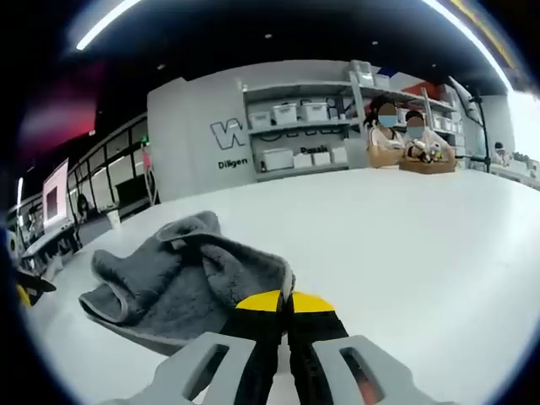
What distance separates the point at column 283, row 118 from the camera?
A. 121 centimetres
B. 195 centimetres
B
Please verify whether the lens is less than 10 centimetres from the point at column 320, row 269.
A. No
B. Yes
A
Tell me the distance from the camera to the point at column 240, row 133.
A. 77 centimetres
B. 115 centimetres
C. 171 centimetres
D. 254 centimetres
D
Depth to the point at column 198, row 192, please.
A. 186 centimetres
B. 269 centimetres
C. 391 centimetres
B
